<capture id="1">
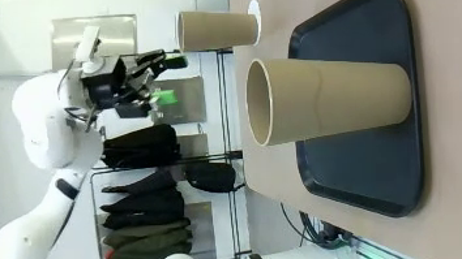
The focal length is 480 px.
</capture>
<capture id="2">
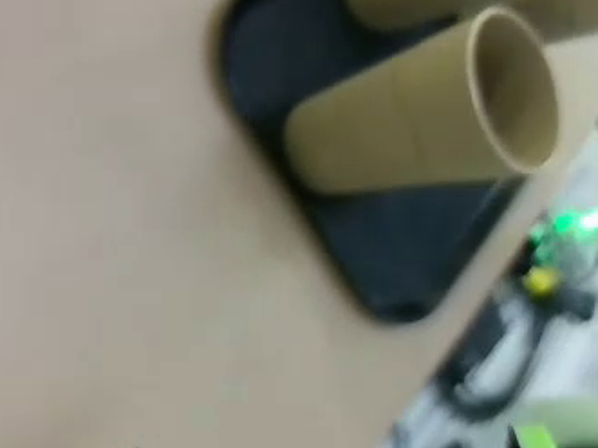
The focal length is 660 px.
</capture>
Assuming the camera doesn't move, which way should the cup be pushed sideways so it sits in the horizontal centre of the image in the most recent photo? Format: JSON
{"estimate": "left"}
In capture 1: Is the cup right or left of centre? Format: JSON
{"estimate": "right"}
